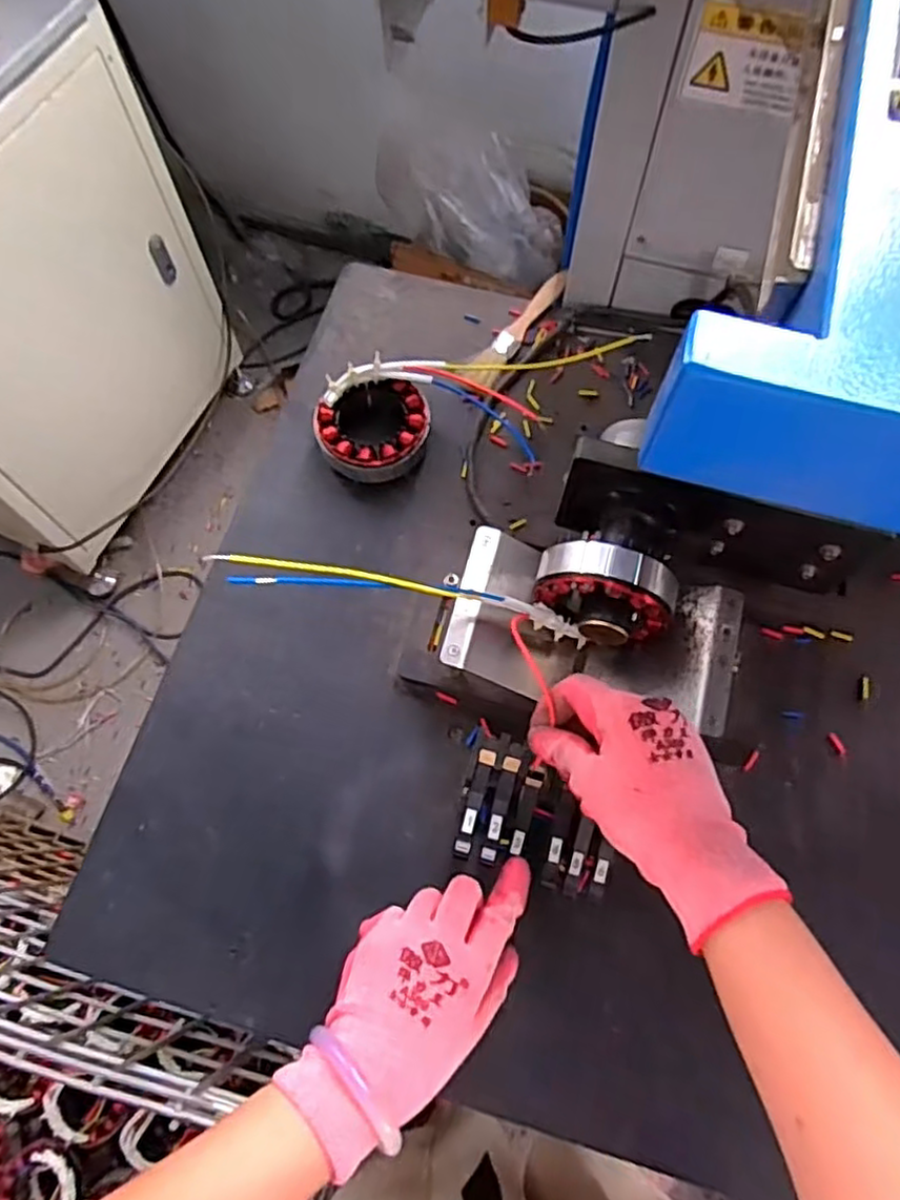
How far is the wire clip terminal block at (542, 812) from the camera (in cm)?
46.5
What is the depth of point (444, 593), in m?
0.397
